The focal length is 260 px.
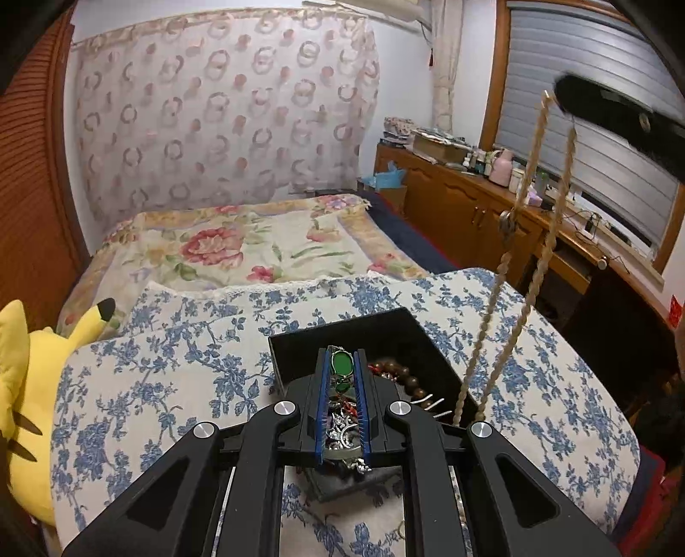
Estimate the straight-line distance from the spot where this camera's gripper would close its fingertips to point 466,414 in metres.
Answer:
0.122

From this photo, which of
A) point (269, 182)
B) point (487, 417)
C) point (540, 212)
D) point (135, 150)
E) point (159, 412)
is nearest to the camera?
point (159, 412)

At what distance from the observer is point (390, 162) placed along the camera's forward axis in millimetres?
1886

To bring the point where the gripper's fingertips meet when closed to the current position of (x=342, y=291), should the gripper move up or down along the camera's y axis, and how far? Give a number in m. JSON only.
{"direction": "up", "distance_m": 0.034}

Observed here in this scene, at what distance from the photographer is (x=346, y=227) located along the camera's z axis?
1118mm

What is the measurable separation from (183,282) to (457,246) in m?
1.476

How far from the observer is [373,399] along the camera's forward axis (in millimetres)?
85

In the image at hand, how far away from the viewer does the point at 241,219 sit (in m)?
1.091

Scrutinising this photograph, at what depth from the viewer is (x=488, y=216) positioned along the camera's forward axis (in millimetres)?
1252

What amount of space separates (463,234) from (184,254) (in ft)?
4.825

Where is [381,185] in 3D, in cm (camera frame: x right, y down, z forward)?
(27.8, -74.9, 174.5)

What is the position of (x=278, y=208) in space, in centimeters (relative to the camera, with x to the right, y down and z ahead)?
(-30.6, -40.5, 120.8)

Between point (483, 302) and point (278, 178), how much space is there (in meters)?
1.874

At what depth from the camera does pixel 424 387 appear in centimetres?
22.1

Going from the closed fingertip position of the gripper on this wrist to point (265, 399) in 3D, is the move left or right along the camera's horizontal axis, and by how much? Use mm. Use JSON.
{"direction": "left", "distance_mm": 68}

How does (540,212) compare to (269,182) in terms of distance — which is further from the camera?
(269,182)

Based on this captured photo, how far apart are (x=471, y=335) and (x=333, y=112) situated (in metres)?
1.955

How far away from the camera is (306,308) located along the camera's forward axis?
311 mm

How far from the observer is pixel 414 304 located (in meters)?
0.337

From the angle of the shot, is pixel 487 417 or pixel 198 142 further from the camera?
pixel 198 142

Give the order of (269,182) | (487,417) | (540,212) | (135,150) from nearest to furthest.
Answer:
(487,417) → (540,212) → (135,150) → (269,182)

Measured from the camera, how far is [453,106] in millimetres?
1588

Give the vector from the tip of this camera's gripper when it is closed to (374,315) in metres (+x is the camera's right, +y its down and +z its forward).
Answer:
(0.029, -0.014, 0.101)

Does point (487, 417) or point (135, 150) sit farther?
point (135, 150)

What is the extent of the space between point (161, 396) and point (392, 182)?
1.884 meters

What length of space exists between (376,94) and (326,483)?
229.5 cm

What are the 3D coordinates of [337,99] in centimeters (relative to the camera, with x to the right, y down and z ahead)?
(-3.6, -143.6, 158.5)
